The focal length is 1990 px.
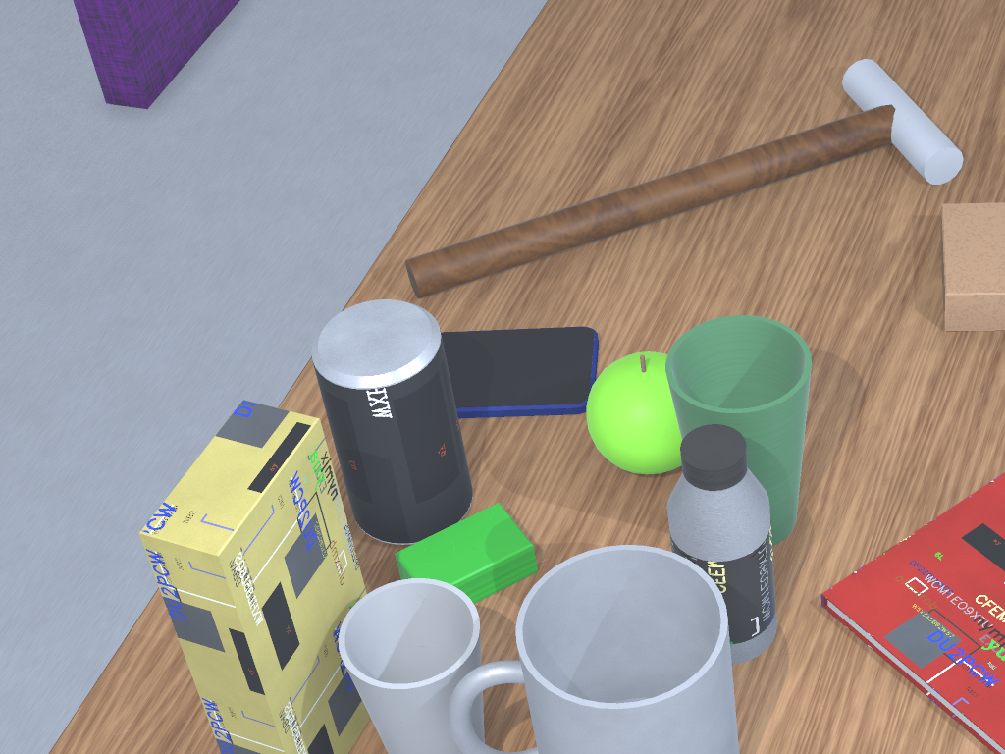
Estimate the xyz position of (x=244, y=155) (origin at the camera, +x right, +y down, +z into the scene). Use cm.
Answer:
(-33.5, -28.8, 258.2)

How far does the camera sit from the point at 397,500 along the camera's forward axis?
1029 mm

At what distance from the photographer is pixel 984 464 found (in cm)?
104.5

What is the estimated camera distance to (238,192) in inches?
99.31

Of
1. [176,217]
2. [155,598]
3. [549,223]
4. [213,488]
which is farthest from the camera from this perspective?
[176,217]

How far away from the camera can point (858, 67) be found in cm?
128.0

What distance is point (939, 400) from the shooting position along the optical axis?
1.085 metres

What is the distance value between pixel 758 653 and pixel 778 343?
0.153 meters

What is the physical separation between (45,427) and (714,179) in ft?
4.002

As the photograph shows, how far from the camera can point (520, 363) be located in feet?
3.738

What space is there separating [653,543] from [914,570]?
13.6 cm

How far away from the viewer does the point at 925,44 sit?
1.334 m

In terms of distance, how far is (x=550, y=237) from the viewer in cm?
120.3

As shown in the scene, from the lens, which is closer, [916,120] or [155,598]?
[155,598]

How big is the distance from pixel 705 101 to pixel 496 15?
147.4cm

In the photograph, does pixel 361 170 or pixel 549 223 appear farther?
pixel 361 170

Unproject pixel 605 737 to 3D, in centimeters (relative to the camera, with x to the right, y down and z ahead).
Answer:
(4.3, 15.2, 83.7)
